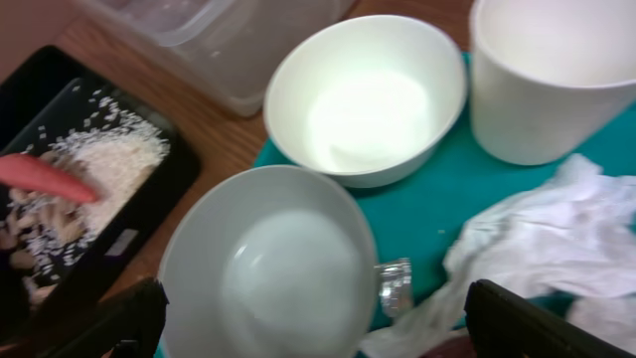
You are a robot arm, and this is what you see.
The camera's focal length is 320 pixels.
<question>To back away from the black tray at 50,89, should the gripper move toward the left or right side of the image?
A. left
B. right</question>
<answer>B</answer>
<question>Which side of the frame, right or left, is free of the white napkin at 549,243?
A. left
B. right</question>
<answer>A</answer>
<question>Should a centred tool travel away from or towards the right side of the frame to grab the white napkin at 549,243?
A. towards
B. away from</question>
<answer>A</answer>
